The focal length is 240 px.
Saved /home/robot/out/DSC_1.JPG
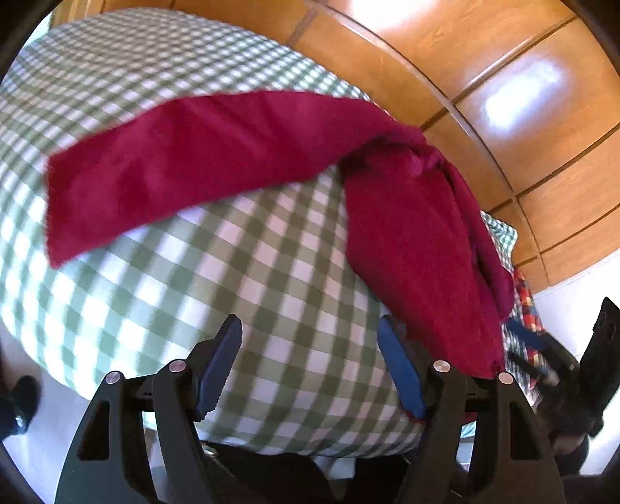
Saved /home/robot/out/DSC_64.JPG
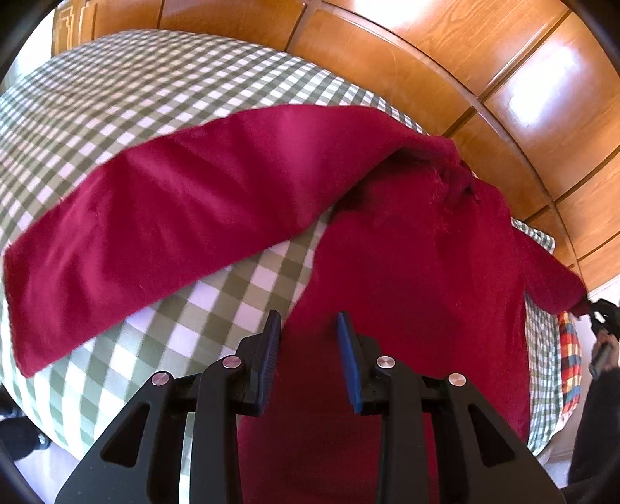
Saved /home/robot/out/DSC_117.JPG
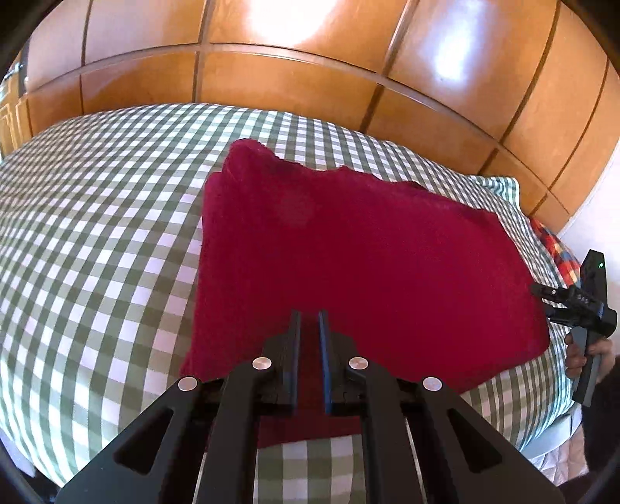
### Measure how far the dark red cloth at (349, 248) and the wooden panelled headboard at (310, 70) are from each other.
432 mm

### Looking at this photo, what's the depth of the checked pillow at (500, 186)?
530 mm

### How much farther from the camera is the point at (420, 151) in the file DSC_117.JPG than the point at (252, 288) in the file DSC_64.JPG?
371 mm

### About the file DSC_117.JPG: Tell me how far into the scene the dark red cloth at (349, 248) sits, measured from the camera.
169 mm

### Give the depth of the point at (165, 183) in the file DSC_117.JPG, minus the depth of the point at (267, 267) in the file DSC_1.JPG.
56 mm

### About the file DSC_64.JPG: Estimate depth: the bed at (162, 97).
179 mm

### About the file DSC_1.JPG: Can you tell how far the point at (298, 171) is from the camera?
209 mm

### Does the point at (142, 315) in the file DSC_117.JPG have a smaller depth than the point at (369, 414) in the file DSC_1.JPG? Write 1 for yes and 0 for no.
1

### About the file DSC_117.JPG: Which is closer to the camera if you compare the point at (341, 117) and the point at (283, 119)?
the point at (283, 119)

